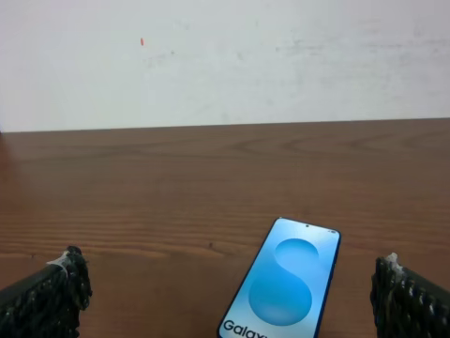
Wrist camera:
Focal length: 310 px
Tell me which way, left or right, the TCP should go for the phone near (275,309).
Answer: Right, judging by the image.
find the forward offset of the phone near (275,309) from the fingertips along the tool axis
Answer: Close to 10.8 cm.
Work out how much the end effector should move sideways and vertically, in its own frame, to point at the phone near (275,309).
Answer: Move the gripper 3.6 cm to the right and 14.7 cm down.
